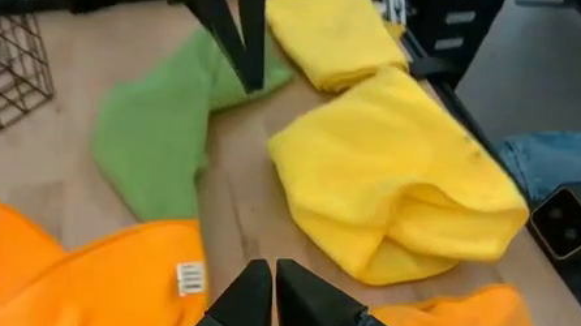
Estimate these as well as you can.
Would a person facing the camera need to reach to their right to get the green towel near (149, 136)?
Yes.
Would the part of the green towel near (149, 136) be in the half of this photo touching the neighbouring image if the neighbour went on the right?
No.
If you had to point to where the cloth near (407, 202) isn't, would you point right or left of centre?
Left.
